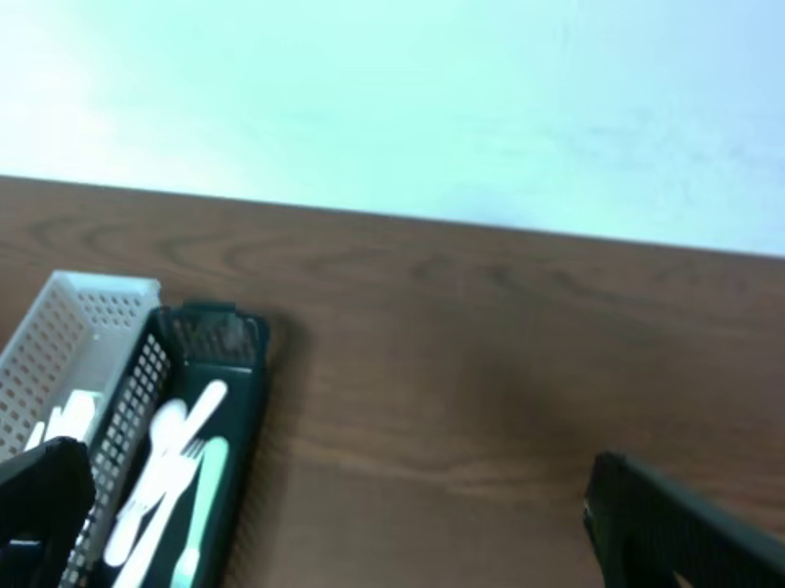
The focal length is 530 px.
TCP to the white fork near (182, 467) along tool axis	31 centimeters.
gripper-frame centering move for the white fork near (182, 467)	15 centimeters left and 29 centimeters down.
